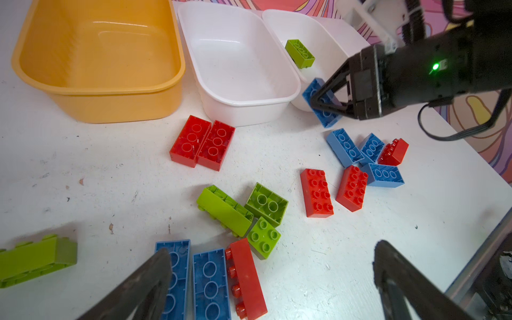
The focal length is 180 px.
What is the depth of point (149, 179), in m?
0.223
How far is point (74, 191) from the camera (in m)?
0.196
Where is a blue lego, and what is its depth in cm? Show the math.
Position in the image: (210, 279)
Edges: (194, 286), (227, 284)
Span in pixels = sqrt((227 - 194)**2 + (286 - 284)**2) = 33 px
True span ~ 3.2 cm
Distance from the camera = focal length * true span / span in pixels = 180 * 3.2 / 33 = 17.5 cm
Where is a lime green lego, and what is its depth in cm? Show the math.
Position in the image: (223, 208)
Edges: (201, 193), (248, 228)
Span in pixels = sqrt((248 - 201)**2 + (228 - 193)**2) = 59 px
True span ~ 6.3 cm
Distance from the camera = focal length * true span / span in pixels = 180 * 6.3 / 59 = 19.2 cm
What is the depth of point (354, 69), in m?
0.185
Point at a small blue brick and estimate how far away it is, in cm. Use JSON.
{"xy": [384, 176], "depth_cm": 30.4}
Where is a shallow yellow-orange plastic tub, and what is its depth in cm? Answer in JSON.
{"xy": [98, 52], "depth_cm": 29.3}
